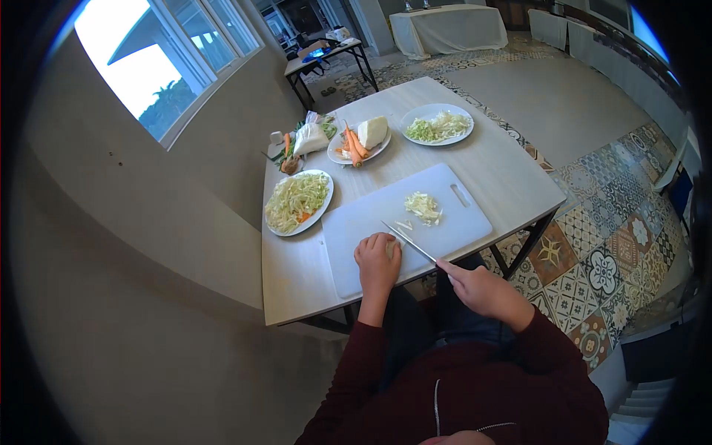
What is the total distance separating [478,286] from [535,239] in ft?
1.510

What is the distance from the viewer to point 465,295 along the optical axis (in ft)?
0.995

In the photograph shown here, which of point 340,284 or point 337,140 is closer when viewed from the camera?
point 340,284

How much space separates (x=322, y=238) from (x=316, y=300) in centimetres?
15.7

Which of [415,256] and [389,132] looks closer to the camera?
[415,256]

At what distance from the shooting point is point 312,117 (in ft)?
2.523

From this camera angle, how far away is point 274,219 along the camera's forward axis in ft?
1.964

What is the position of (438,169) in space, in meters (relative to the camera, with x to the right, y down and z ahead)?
(0.199, -0.147, 0.538)

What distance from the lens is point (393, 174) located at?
1.915 ft

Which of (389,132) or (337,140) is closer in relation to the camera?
(389,132)

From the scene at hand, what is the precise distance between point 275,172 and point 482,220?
2.299 feet

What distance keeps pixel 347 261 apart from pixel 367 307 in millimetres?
123

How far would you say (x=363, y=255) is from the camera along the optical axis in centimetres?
44.8

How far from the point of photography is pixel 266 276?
56.1 cm

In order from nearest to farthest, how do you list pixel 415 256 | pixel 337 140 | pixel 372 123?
pixel 415 256, pixel 372 123, pixel 337 140

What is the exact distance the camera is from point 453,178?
0.508m

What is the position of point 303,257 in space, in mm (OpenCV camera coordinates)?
(-138, 70, 548)

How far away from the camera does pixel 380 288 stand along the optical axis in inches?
16.01

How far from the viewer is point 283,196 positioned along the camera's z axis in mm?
580

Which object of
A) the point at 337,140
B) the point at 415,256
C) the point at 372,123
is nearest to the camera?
the point at 415,256

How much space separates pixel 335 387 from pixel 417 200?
426 mm

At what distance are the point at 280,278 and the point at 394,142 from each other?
1.657 feet

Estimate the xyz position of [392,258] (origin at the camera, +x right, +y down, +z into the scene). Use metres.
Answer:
(0.063, 0.058, 0.434)
